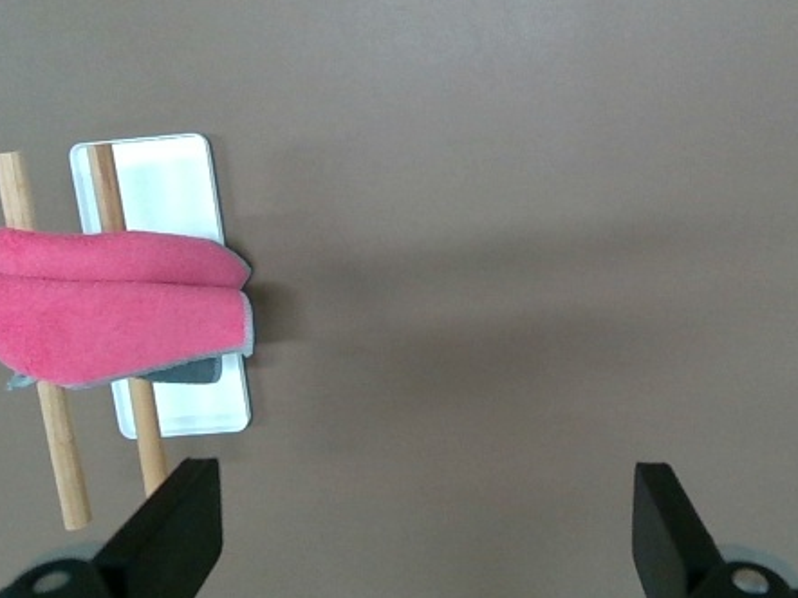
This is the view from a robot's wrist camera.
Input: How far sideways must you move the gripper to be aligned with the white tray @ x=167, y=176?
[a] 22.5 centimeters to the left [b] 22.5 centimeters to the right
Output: [a]
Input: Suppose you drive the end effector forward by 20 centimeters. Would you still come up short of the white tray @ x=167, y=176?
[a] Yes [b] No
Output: [a]
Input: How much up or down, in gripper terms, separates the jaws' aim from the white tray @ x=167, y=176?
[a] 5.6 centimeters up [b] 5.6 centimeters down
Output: [a]
